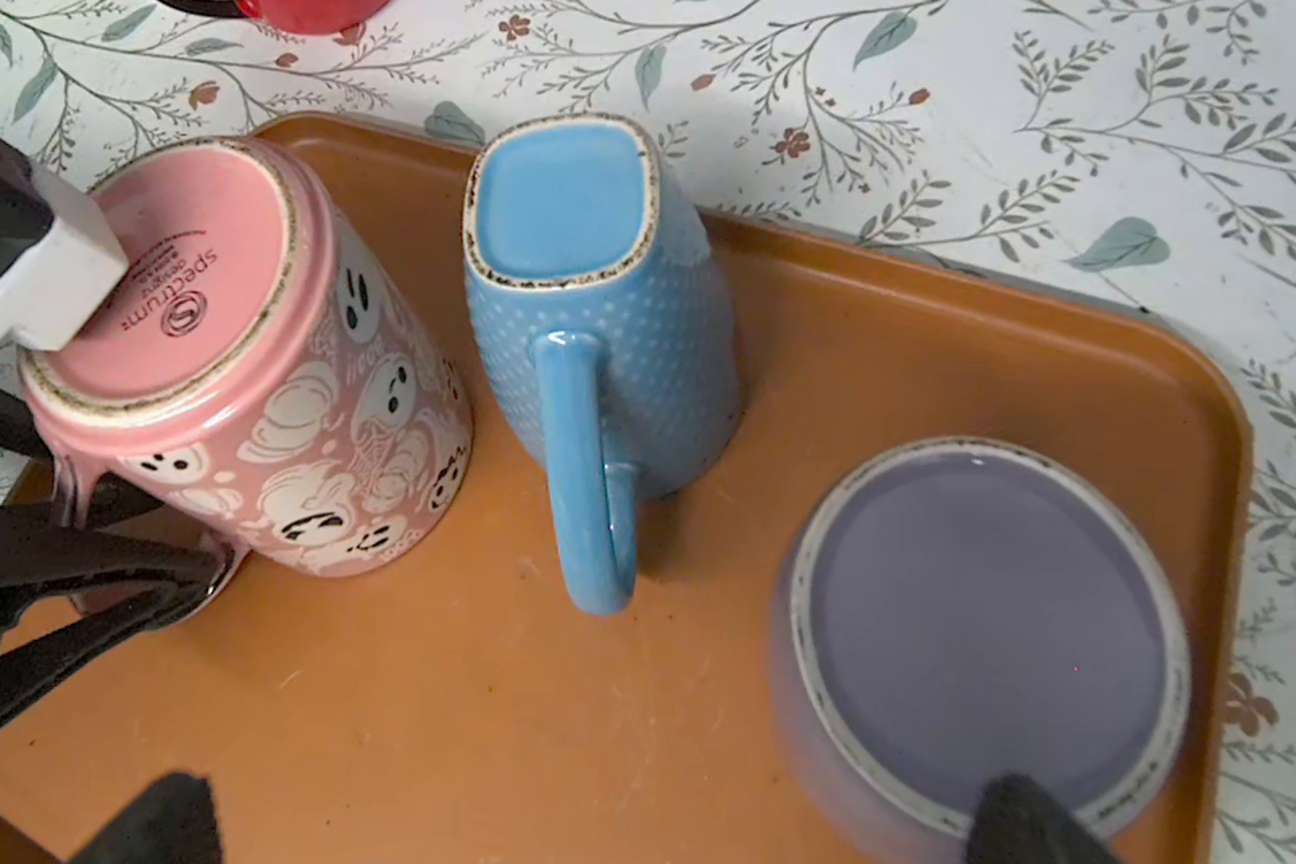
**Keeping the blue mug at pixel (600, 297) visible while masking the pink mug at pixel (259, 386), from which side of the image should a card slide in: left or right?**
Left.

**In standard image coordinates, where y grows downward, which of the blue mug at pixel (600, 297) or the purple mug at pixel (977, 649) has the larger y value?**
The purple mug.

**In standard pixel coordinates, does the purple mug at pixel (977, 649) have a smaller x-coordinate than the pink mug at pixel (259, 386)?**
No.

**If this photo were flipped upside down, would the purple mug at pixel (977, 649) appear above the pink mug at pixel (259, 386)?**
Yes.

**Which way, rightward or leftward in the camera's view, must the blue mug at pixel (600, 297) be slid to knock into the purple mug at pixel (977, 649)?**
Rightward.

